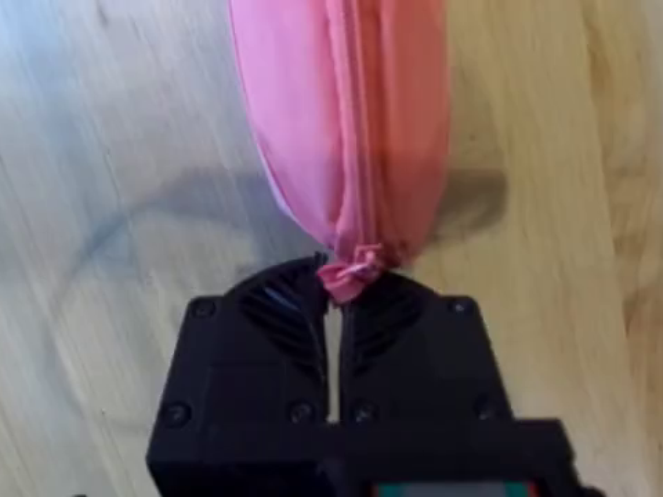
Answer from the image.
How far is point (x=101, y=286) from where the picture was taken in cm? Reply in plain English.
Estimated at 24.2 cm.
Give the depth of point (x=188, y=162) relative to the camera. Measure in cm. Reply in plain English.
About 23.4 cm from the camera.
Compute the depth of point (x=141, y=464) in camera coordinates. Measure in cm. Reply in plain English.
About 26.4 cm from the camera.
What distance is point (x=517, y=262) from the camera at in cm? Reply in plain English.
I'd say 26.0 cm.
